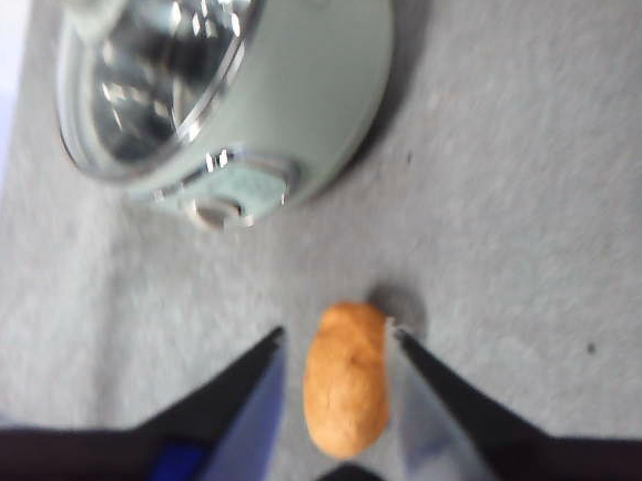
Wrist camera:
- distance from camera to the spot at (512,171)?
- 0.301m.
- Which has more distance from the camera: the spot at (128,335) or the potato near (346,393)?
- The spot at (128,335).
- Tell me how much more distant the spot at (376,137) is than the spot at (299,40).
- 0.088m.
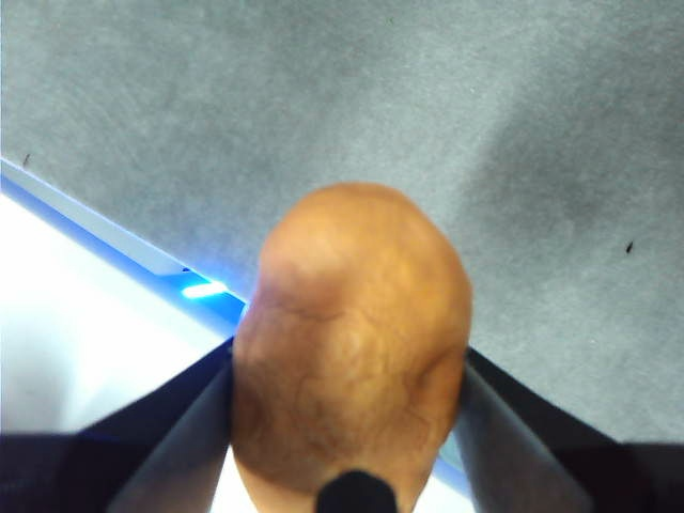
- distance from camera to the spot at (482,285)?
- 0.260m.
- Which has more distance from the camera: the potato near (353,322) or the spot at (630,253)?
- The spot at (630,253).
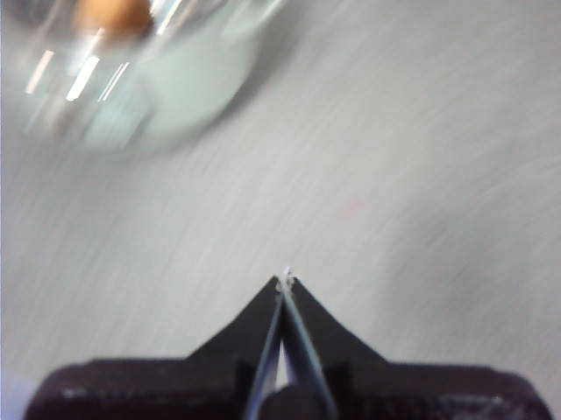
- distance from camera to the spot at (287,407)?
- 0.065m.
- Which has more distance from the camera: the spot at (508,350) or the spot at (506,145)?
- The spot at (506,145).
